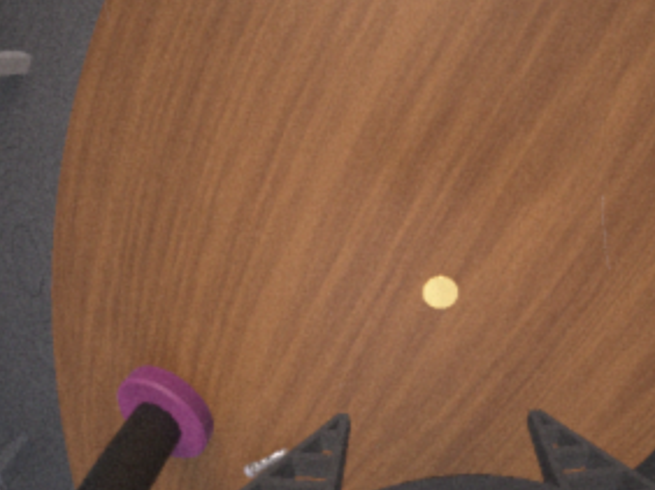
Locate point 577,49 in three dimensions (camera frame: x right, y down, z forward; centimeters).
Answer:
(12.4, -10.7, 17.4)

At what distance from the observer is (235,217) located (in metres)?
0.252

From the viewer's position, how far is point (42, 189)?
1.321 meters

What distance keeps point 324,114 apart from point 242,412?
231 millimetres

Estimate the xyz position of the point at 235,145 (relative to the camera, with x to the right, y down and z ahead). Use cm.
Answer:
(-5.5, -5.8, 23.7)

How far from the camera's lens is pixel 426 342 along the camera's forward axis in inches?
9.92

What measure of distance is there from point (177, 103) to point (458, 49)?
0.164m

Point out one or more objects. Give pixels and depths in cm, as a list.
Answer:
- coin (440,291): 23.6 cm

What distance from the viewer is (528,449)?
266mm

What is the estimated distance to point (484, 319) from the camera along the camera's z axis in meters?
0.237

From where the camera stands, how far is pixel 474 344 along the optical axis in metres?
0.245

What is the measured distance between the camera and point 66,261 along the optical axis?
30.2cm

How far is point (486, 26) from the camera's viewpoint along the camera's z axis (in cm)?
18.3

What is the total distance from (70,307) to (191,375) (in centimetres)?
12.9
